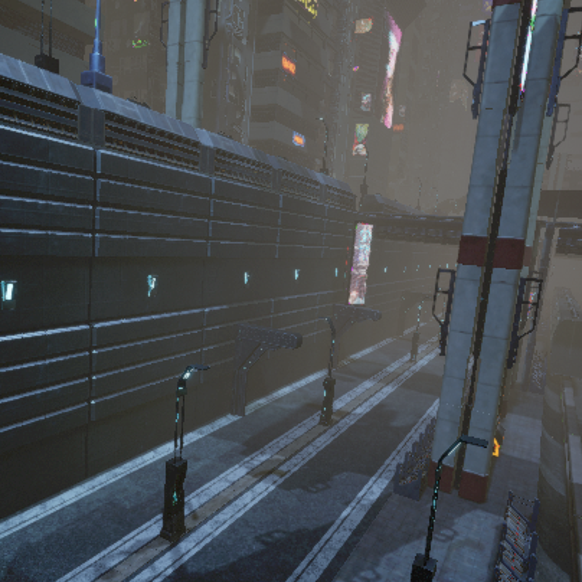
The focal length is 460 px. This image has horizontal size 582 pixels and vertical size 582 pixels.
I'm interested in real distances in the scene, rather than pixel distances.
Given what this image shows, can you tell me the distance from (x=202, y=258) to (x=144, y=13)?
102 feet

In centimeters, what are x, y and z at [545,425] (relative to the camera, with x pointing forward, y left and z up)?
(2778, -1556, -828)

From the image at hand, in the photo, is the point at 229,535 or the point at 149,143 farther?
the point at 149,143

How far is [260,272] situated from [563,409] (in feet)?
79.5

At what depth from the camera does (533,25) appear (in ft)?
51.1

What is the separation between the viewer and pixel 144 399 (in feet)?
61.9

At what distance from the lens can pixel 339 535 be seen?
1498 cm

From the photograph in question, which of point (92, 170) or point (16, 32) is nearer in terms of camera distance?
point (92, 170)

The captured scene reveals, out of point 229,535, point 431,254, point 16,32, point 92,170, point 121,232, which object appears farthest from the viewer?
point 431,254

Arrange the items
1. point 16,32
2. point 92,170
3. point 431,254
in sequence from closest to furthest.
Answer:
point 92,170 < point 16,32 < point 431,254

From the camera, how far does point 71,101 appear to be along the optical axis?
15090mm

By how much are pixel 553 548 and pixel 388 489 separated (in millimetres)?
6174

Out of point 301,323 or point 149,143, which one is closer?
point 149,143

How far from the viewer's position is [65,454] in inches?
636

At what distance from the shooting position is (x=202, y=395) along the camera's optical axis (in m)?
22.4

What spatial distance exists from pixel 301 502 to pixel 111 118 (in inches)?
608

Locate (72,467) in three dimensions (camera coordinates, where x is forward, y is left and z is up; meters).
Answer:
(16.49, 7.86, -6.39)

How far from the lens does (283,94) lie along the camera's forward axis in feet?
139

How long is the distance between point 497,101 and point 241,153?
39.4 ft

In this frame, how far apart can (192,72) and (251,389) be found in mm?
16926

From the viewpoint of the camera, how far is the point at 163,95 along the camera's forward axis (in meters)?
40.3

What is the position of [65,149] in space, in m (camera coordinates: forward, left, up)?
(14.62, 7.03, 4.40)

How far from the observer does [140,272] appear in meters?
18.1
